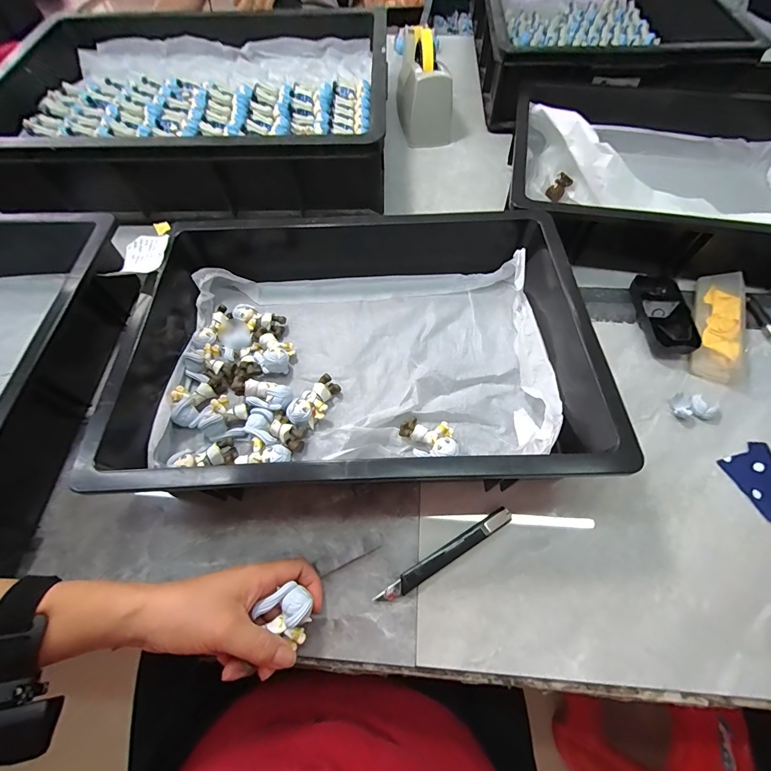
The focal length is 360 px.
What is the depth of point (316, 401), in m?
0.382
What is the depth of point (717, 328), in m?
0.416
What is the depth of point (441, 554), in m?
0.329
